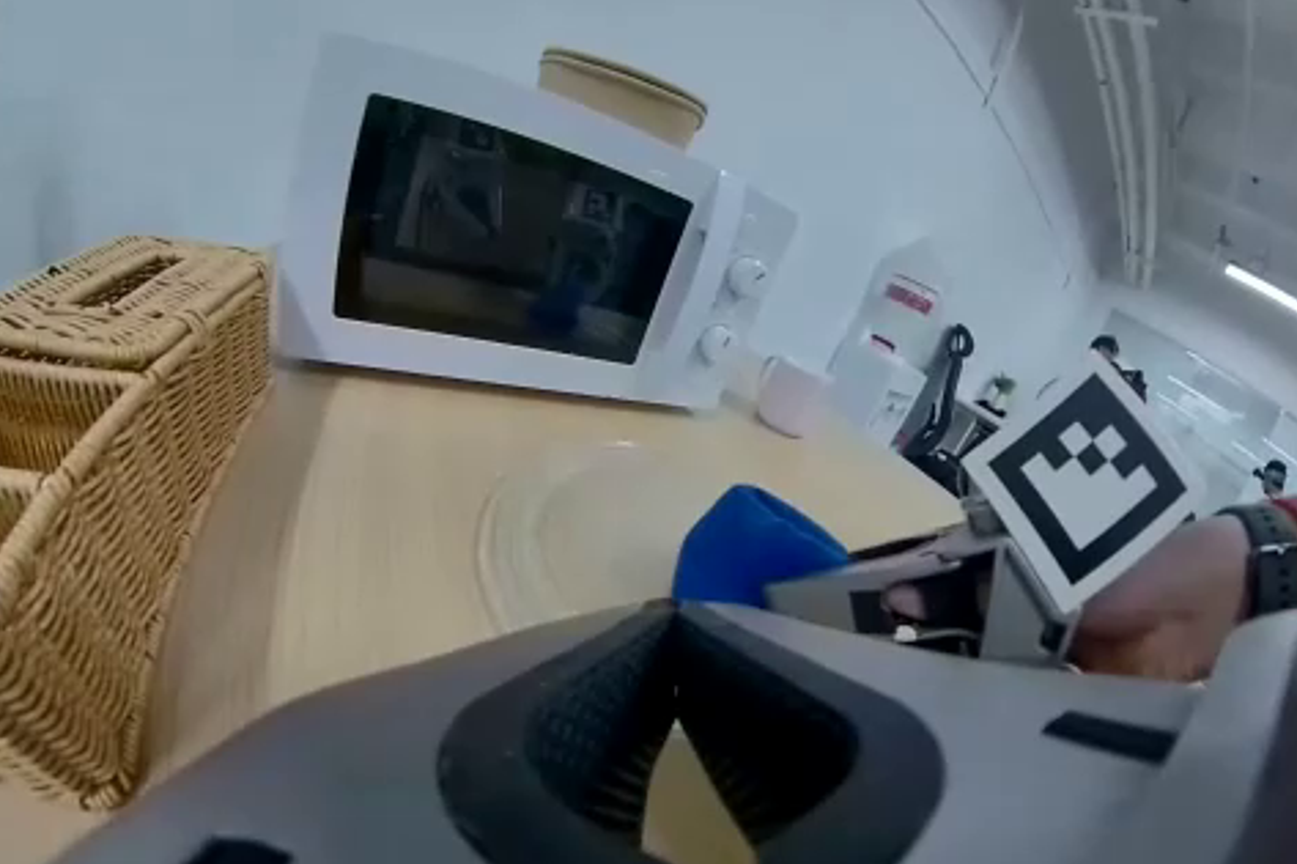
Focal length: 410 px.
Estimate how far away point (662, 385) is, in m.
0.441
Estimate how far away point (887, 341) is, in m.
1.574
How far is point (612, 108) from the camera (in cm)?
32.7
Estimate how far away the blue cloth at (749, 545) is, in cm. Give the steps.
Physical span ≈ 8.7 cm
Edges: (683, 541), (844, 552)
Span in pixels = √((844 − 683)² + (552 − 541)²) = 161 px
Depth = focal length × physical span ÷ span in pixels = 410 × 8.7 ÷ 161 = 22.2 cm
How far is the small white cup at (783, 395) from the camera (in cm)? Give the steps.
Physical span ≈ 9.0 cm
Edges: (759, 388), (821, 408)
Span in pixels = √((821 − 759)² + (408 − 388)²) = 65 px
Depth = focal length × physical span ÷ span in pixels = 410 × 9.0 ÷ 65 = 56.8 cm
